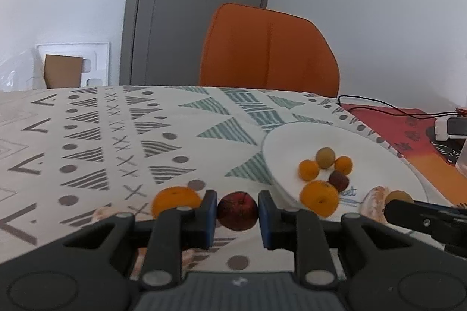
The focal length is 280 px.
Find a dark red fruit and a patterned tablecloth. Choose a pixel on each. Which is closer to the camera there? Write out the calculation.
Dark red fruit: pixel (237, 210), depth ≈ 12.9 cm
Patterned tablecloth: pixel (55, 150), depth ≈ 25.6 cm
Depths: 12.9 < 25.6
Closer: dark red fruit
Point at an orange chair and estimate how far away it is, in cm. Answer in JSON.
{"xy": [268, 50], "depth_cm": 81.8}
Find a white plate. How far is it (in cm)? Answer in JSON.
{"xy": [383, 150], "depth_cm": 34.4}
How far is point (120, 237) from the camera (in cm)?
7.6
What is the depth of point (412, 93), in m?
0.840
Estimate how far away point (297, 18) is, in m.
0.842
